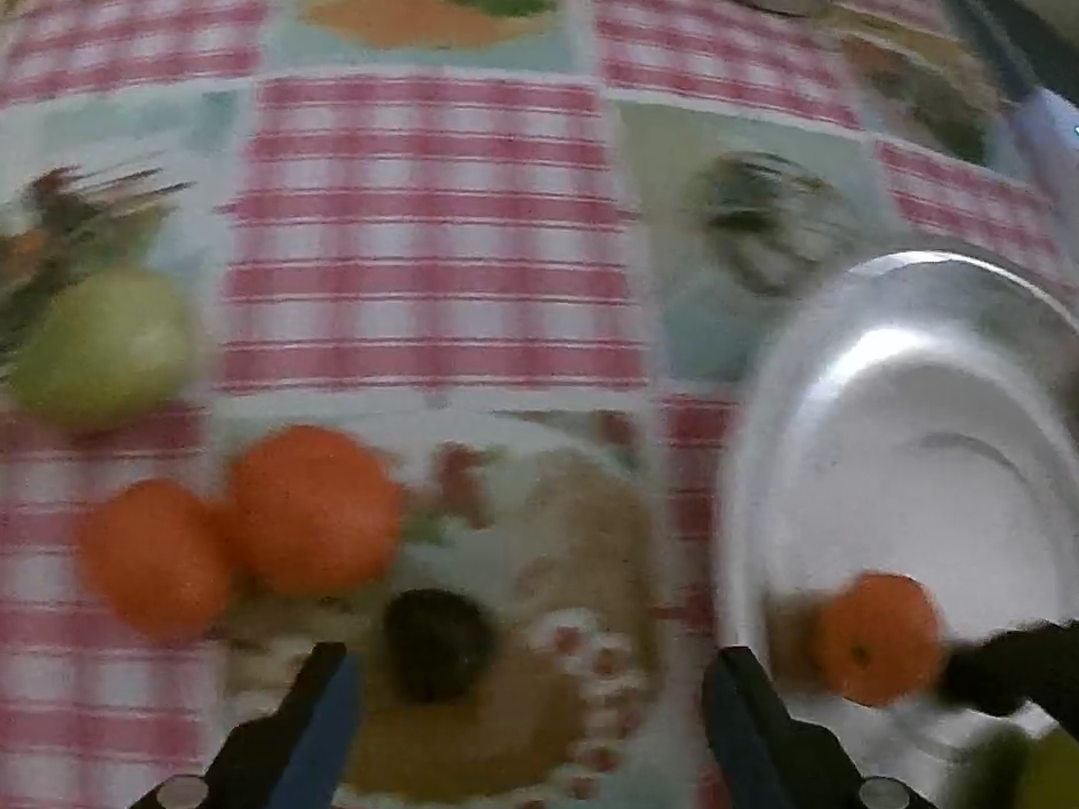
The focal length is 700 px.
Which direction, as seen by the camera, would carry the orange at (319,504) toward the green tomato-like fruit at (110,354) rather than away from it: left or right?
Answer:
left
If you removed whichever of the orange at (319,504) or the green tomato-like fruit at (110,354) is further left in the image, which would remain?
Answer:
the orange
